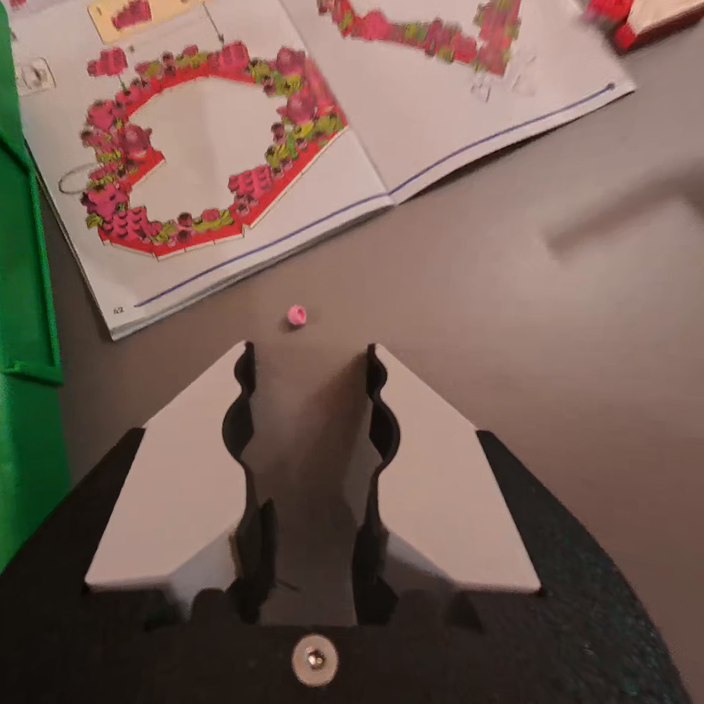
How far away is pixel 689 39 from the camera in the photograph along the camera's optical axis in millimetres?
212

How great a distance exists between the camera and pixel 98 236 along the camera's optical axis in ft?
0.494

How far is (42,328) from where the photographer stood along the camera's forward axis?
114 mm

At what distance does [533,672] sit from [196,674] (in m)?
0.042

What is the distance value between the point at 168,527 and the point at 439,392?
0.115 meters

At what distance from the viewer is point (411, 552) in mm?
65

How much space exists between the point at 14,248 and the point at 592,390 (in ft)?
0.680

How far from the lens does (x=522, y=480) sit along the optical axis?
0.082 m

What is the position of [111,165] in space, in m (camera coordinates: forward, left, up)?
(0.159, 0.100, 0.075)

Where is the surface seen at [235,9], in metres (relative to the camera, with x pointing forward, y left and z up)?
(0.183, 0.053, 0.149)

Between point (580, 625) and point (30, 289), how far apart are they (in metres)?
0.155

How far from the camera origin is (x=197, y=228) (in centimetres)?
15.6

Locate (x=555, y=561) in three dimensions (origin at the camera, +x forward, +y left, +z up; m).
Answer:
(0.066, -0.033, -0.035)

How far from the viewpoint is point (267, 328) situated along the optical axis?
6.10 inches

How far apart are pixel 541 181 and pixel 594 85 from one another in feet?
0.176

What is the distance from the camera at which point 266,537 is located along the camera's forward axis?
66 millimetres

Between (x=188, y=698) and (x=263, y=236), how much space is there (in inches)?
5.81

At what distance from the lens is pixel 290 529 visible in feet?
0.451
